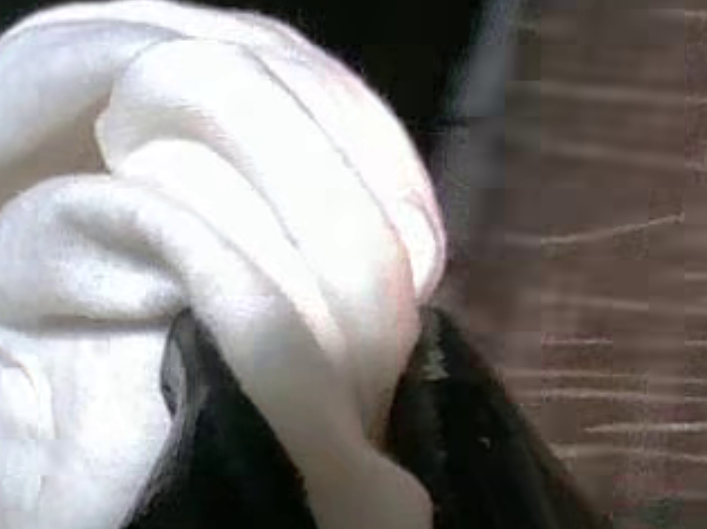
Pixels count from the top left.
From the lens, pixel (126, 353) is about 93 millimeters away.
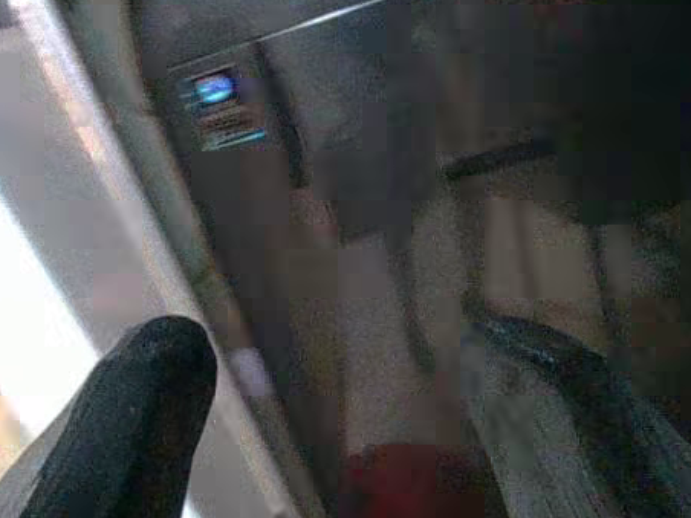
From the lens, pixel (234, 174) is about 472 millimeters away.
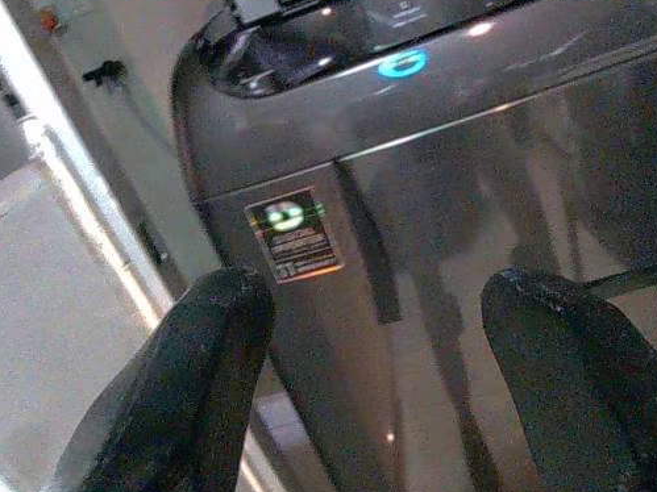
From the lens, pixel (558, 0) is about 270 millimeters away.
